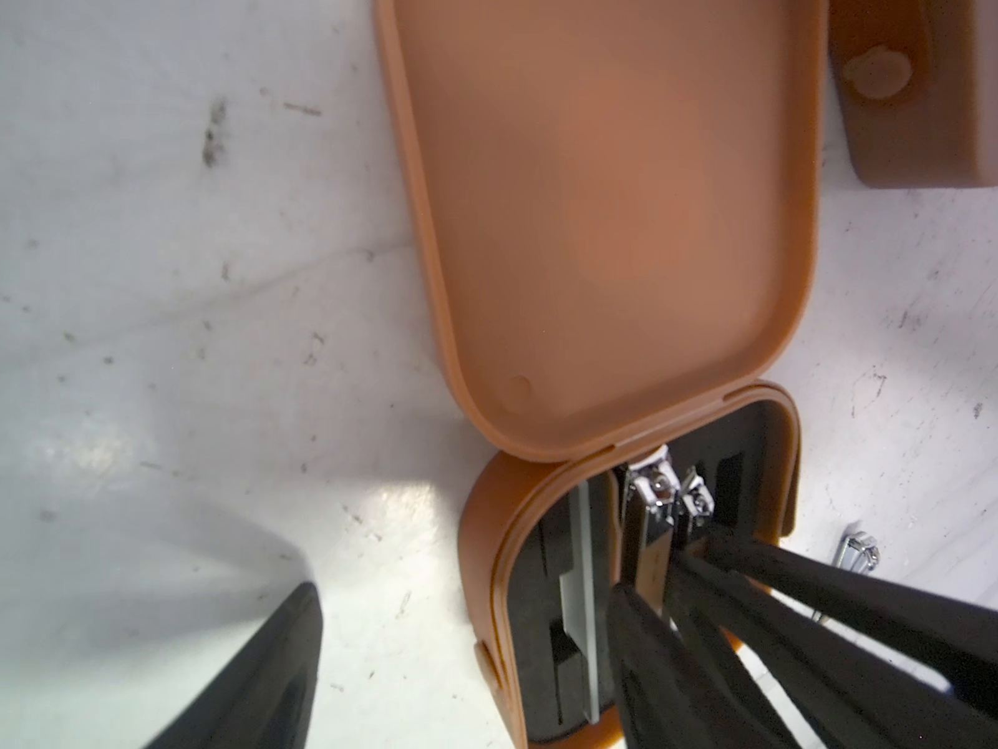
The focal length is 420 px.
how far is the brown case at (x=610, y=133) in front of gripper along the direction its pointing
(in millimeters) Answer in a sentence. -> The approach-axis offset between the TCP and the brown case at (x=610, y=133) is 36mm.
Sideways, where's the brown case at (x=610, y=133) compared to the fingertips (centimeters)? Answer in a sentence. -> Lining my fingers up with the brown case at (x=610, y=133) takes a sideways move of 2.9cm to the right.
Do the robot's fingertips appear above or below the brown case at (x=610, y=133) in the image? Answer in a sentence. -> In the image, the robot's fingertips are below the brown case at (x=610, y=133).
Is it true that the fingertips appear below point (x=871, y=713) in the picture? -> No.
